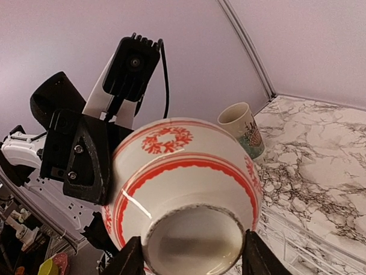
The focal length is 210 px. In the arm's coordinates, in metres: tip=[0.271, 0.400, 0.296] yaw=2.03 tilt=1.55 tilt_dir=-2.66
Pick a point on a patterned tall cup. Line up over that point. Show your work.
Patterned tall cup: pixel (244, 126)
Spot straight below the gripper: (190, 246)
Error right in the picture ≈ 0.061 m
Error up in the picture ≈ 0.401 m
Picture right, in the arm's axes = (cos(yaw), sin(yaw)) = (cos(2.03), sin(2.03)) = (-0.443, 0.896)
Picture up, in the arm's axes = (-sin(yaw), cos(yaw)) = (-0.896, -0.443)
Move = error right · picture right + error up · picture up = 0.061 · (-0.443, 0.896) + 0.401 · (-0.896, -0.443) = (-0.386, -0.123) m
New position = tip + move = (0.271, 0.400) + (-0.386, -0.123) = (-0.115, 0.277) m
Length of the move = √((-0.386)² + (-0.123)²) = 0.405 m
Lined up to begin with (within 0.02 m)? 0.405 ≥ 0.02, so no
